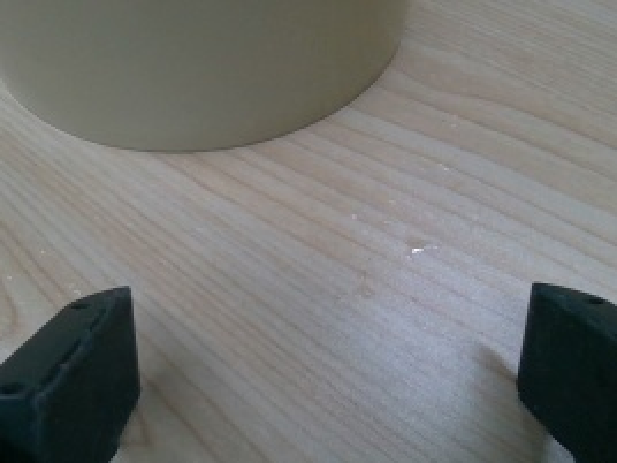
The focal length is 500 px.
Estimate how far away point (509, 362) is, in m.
0.10
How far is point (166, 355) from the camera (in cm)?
10.6
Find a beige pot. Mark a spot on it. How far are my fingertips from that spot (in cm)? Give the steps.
Where the fingertips would meet: pixel (324, 305), depth ~ 11.2 cm
Beige pot: pixel (148, 74), depth ~ 11.1 cm
Forward = object depth - fingertip depth = 11.1 - 11.2 = -0.1 cm
Right of the fingertips ~ -3.9 cm
Down from the fingertips ~ -5.1 cm
Straight-line distance = sqrt(forward**2 + right**2 + down**2) = sqrt((-0.1)**2 + (-3.9)**2 + (-5.1)**2) = 6.4 cm
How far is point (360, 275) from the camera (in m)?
0.12
